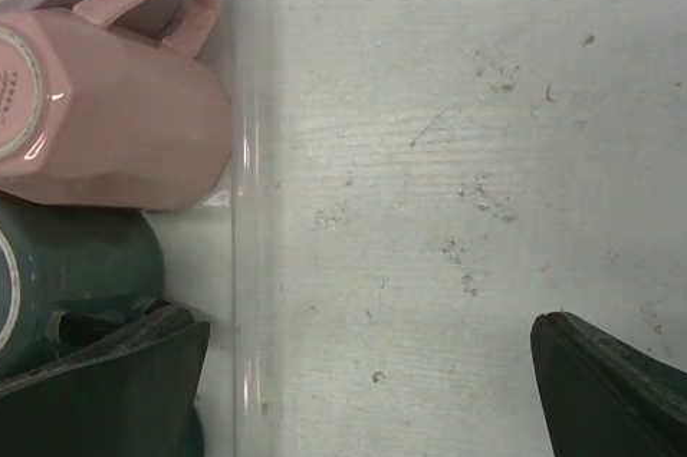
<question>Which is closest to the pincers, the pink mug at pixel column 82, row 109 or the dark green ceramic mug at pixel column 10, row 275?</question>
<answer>the pink mug</answer>
